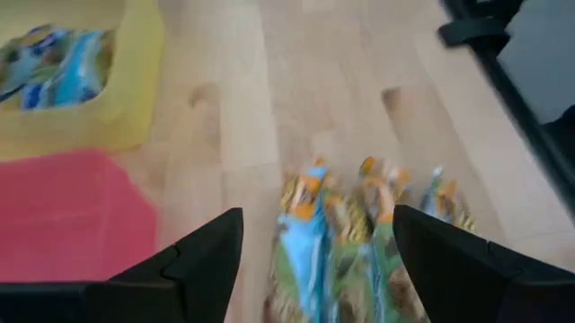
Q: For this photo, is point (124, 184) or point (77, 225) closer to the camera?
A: point (124, 184)
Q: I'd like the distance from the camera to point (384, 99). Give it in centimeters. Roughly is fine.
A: 25 centimeters
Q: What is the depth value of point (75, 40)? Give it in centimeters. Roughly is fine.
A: 29 centimeters
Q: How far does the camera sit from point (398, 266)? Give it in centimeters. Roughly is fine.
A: 16 centimeters
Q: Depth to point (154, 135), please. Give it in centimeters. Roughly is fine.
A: 26 centimeters
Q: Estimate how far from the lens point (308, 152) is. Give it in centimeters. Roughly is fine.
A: 23 centimeters
